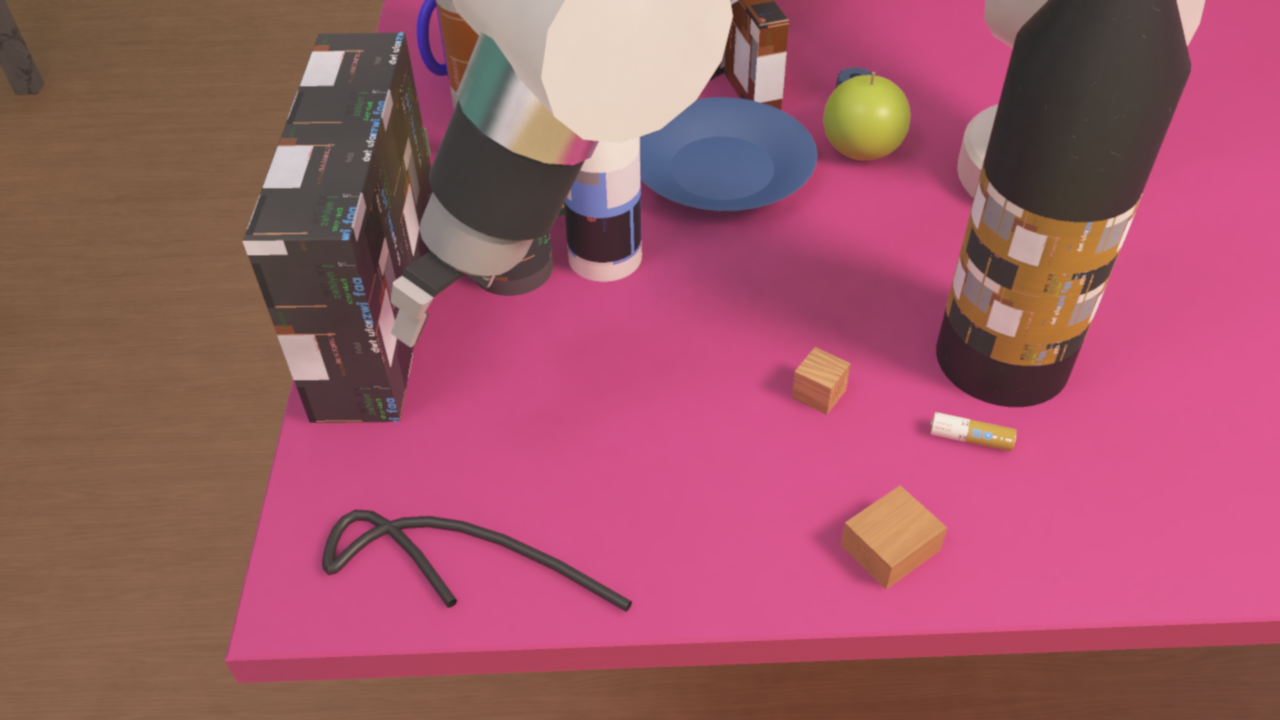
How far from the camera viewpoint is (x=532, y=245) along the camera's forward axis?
77.2cm

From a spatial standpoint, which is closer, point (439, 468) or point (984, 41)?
point (439, 468)

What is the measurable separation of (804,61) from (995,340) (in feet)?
1.35

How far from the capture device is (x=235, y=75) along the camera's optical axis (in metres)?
2.57

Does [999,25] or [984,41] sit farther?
[984,41]

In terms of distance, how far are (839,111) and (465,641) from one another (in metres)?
0.50

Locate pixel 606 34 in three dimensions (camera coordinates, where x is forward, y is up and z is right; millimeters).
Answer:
(472, 138, -14)

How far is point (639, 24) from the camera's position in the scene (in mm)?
478

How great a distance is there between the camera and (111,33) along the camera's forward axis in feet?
8.88

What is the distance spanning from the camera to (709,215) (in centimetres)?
85.4

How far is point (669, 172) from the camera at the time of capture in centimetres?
88.3

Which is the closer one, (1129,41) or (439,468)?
(1129,41)

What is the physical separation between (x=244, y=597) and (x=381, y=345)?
6.46 inches

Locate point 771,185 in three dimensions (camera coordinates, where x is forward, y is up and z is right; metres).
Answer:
(0.867, 0.136, 0.103)

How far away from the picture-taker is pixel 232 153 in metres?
2.37

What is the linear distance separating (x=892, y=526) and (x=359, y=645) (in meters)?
0.30

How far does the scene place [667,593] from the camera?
62.9 cm
